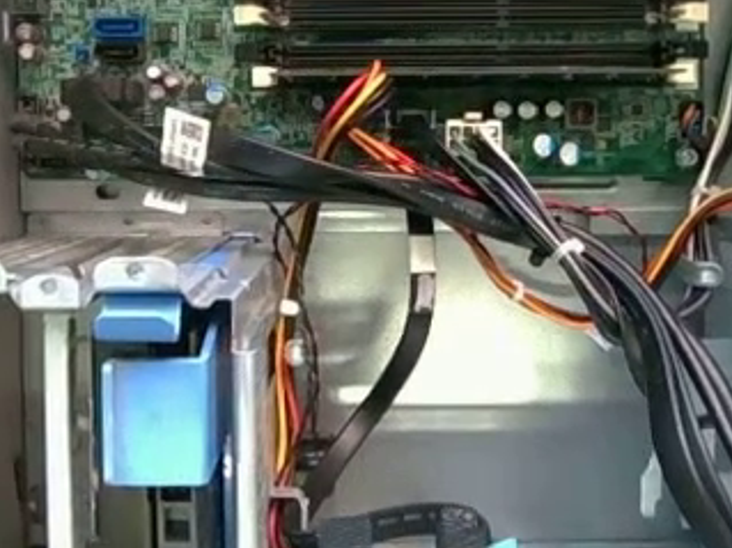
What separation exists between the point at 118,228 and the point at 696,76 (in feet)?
0.705

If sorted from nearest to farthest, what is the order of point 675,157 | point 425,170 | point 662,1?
point 425,170
point 662,1
point 675,157

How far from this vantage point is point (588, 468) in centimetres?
35.6

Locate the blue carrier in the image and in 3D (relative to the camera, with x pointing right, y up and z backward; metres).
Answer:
(161, 388), at (-0.042, -0.023, -0.189)

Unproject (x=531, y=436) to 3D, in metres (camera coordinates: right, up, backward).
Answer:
(0.062, -0.061, -0.354)

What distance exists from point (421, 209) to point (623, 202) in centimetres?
9.9

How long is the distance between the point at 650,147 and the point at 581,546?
0.153 meters

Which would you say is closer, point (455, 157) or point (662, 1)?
point (455, 157)

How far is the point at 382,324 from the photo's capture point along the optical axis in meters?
0.346

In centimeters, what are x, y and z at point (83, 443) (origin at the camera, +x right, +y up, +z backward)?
(-6.0, -3.6, -19.7)

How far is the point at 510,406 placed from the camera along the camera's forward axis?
352mm

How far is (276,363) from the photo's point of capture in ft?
0.883

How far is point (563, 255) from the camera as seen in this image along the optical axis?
0.259m

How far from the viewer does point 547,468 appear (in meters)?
0.356

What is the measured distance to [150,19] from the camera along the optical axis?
12.34 inches

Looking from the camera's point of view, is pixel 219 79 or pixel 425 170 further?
pixel 219 79

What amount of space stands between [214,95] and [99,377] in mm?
146

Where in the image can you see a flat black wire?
(395, 379)

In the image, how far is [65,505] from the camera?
0.195 meters
